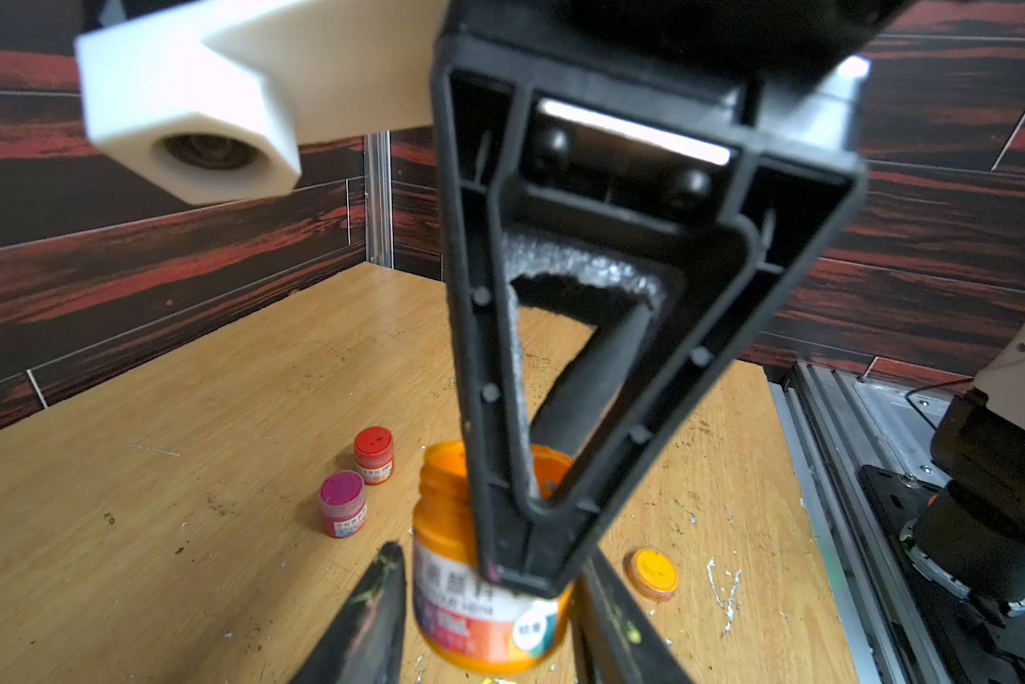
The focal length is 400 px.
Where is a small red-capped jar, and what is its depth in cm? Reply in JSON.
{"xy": [373, 441], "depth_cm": 34.0}
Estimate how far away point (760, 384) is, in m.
0.529
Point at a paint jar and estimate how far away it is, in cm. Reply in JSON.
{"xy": [341, 491], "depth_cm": 29.5}
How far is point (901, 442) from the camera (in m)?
0.444
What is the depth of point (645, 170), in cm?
6.2
